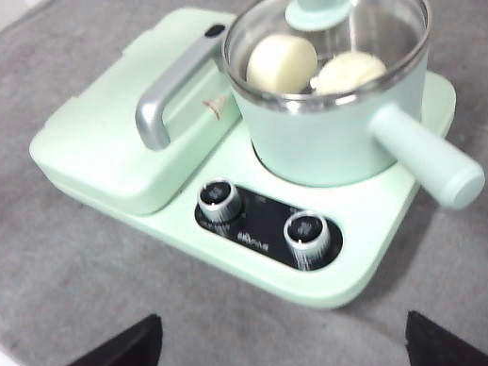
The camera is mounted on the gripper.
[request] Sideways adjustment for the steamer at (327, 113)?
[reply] 2.9 centimeters to the right
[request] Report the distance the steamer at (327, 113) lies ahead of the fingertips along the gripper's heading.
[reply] 18.9 centimeters
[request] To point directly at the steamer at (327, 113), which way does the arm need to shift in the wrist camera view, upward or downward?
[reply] up
